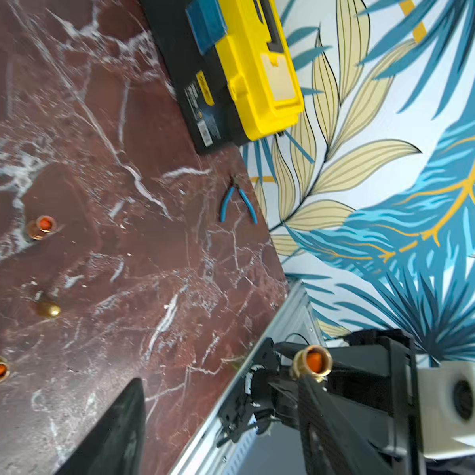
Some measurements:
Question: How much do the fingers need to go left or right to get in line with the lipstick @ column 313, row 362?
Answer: Probably 5.6 cm to the right.

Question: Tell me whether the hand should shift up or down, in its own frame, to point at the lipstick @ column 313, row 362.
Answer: It's down in the gripper's frame.

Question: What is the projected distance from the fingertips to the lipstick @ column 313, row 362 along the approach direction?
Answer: It's 5.0 cm.

